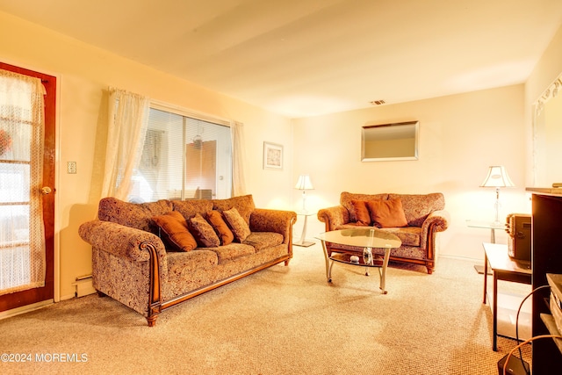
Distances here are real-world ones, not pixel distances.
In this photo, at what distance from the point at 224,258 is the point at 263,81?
2.33m

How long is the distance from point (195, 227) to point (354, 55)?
239cm

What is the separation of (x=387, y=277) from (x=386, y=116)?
2.72 meters

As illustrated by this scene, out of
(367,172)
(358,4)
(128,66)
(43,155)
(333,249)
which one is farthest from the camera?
(367,172)

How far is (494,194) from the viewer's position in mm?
3748

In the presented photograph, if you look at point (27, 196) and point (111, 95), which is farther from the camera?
point (111, 95)

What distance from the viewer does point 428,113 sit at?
4.25 m

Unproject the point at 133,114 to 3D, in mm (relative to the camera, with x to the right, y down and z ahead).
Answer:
(-1561, -773, 2910)

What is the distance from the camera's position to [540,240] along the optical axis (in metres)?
1.23

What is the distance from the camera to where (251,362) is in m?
1.65

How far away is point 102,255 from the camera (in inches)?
96.3

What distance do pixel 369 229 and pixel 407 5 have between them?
2.40 meters

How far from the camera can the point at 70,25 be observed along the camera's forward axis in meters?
2.35

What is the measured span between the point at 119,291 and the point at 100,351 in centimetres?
60

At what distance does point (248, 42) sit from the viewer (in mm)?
2607

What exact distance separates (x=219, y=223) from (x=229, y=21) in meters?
1.93

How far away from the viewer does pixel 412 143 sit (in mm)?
4375

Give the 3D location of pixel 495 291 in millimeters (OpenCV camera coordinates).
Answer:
(1393, 672, 1779)

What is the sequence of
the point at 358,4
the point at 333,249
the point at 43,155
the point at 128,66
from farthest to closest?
the point at 333,249, the point at 128,66, the point at 43,155, the point at 358,4

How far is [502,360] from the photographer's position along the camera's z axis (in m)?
1.57

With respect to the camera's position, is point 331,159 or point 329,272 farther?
point 331,159

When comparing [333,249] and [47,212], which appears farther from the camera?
[333,249]

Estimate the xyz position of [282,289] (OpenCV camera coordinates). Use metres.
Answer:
(0.01, 1.03, 2.78)
